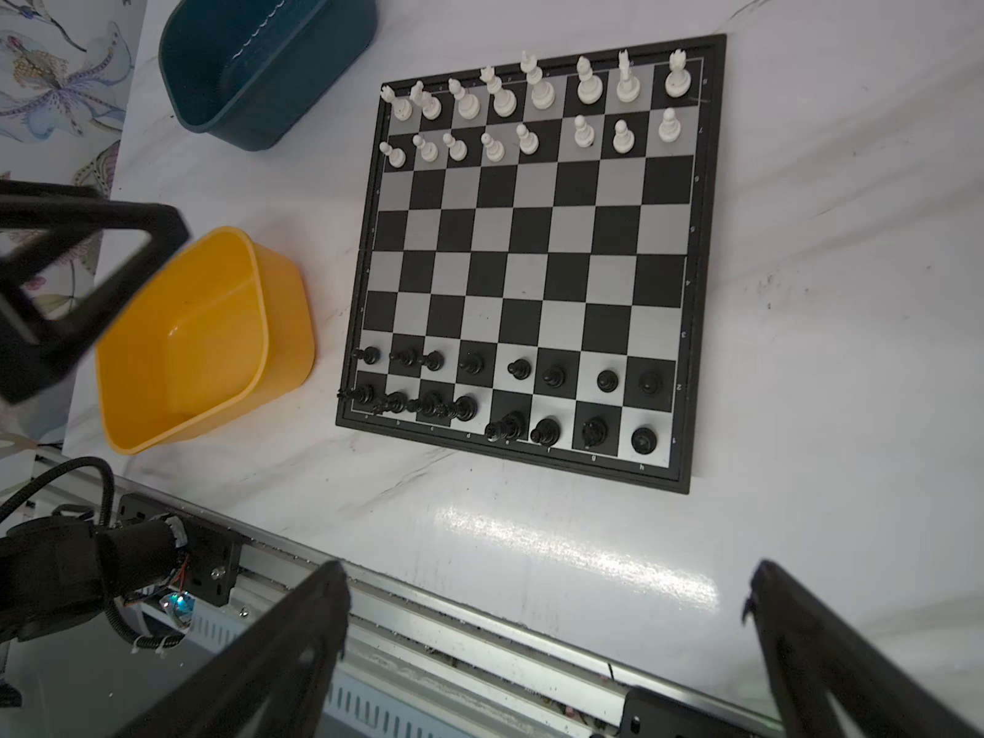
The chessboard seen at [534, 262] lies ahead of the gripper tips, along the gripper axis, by 10.7 in.
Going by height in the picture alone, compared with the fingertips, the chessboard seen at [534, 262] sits higher.
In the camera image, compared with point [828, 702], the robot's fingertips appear higher.
